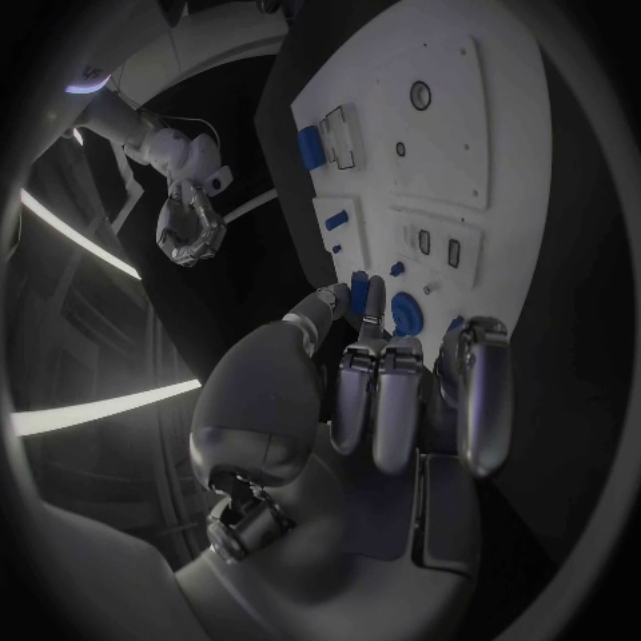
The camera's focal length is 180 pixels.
(1) 2000 millimeters: is the spot at [180, 329] farther than that from the camera?
Solution: No
(2) I'd like the distance from the camera to the spot at [399, 330]. (in mm) Answer in a sentence.
Solution: I'd estimate 274 millimeters.
(3) Please report the distance between the lens and the spot at [429, 323]. (in mm) Tell me briefly.
Solution: 231 millimeters.
